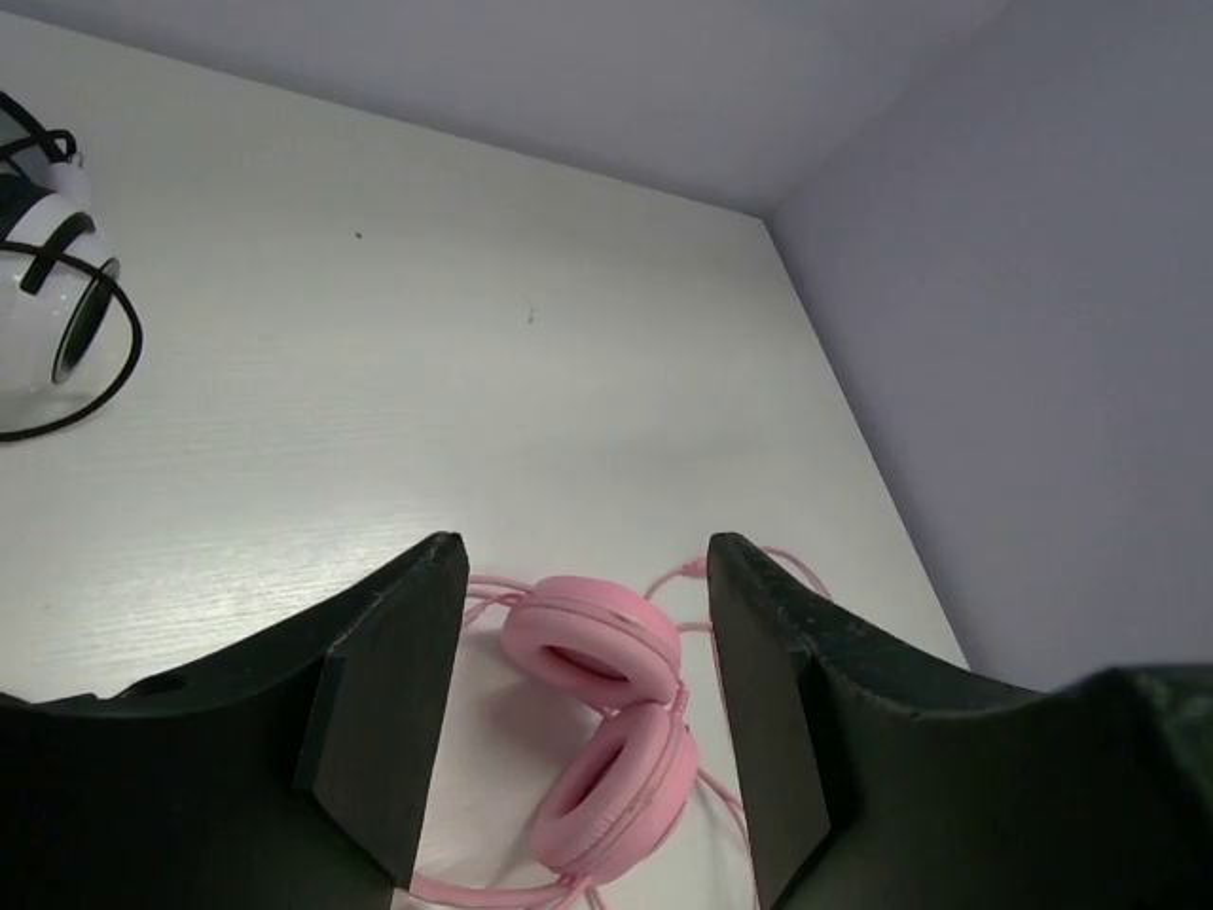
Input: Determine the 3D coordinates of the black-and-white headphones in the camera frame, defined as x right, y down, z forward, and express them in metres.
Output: (-0.235, -0.087, 0.311)
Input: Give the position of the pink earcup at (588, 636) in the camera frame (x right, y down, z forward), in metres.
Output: (-0.013, 0.091, 0.399)
